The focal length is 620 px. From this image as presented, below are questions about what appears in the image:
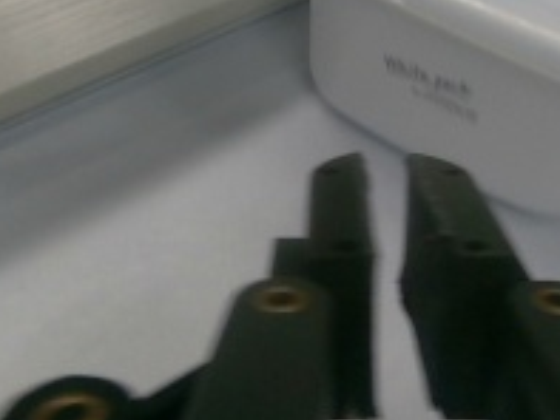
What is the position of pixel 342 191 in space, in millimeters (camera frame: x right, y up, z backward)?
(11, 3, -102)

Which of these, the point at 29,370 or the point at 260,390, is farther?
the point at 29,370

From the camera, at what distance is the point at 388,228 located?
0.582 ft

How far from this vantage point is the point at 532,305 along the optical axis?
0.242 ft

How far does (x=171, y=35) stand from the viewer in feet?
0.673

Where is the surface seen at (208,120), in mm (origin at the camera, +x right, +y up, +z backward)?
(-22, 28, -200)

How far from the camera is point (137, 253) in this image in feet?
0.564

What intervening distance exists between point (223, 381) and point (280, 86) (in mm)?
157

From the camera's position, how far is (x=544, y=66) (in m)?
0.135

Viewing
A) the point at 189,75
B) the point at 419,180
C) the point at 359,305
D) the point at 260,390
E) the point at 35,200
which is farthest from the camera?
the point at 189,75

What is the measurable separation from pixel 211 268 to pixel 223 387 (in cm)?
10.6

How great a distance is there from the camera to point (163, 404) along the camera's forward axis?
69 millimetres

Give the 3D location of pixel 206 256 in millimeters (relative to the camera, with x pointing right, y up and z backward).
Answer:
(-20, -13, -171)

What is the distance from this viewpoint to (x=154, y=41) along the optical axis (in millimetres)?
203

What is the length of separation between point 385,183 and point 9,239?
10.7 centimetres

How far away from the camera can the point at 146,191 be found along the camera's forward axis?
0.184 m

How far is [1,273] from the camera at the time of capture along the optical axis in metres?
0.168

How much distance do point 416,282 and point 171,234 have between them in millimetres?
95

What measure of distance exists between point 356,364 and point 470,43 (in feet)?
0.310

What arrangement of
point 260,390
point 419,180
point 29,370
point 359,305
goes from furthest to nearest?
point 29,370
point 419,180
point 359,305
point 260,390

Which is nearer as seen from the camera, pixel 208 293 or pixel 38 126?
pixel 208 293

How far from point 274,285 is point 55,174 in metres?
0.127

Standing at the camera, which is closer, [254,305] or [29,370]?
[254,305]
